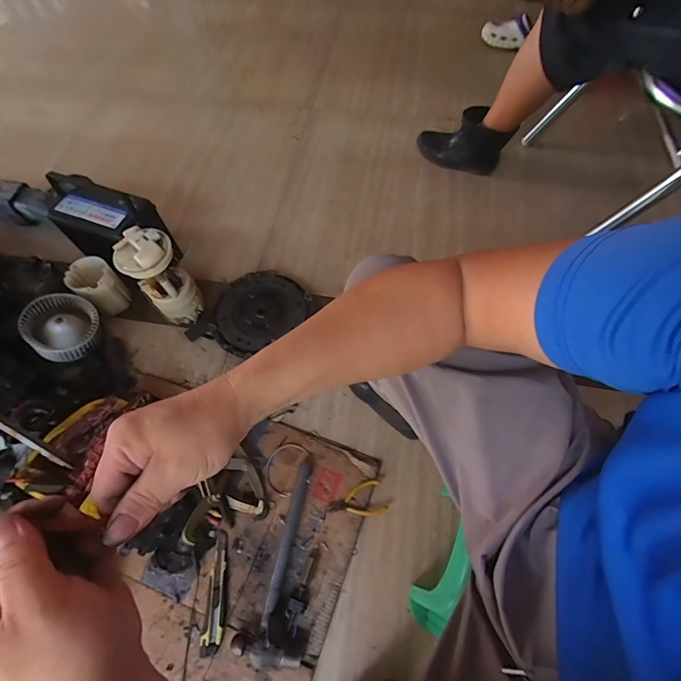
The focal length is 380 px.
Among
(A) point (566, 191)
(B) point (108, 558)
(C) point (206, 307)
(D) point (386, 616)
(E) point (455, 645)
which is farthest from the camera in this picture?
(A) point (566, 191)

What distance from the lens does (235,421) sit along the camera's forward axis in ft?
0.895

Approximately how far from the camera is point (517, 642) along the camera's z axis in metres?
0.344

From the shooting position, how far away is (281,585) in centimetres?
68.5

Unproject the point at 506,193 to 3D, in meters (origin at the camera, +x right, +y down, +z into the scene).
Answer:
(0.535, -0.474, 1.217)

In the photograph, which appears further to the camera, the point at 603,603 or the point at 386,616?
the point at 386,616

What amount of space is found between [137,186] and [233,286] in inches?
26.80

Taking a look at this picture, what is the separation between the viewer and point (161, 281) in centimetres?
85.4

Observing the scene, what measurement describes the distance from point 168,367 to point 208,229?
1.456ft

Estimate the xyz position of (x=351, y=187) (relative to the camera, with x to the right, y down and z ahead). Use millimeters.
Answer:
(33, -483, 1198)

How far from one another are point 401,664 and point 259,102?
1740 mm

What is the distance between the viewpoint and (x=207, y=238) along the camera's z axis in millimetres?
1112

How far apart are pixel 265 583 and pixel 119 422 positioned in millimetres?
601

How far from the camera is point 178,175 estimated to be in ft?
4.005

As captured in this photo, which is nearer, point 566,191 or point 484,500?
point 484,500

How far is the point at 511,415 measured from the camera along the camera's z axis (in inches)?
15.63

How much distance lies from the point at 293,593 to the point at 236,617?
110mm

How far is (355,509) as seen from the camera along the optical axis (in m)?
0.753

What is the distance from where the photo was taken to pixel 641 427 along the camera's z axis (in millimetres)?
244

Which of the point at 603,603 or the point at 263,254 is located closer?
the point at 603,603

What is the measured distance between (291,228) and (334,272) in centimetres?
22.3

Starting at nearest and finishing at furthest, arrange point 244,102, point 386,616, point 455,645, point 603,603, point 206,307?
point 603,603 → point 455,645 → point 386,616 → point 206,307 → point 244,102

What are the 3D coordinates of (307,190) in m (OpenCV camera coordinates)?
(-0.109, -0.500, 1.261)
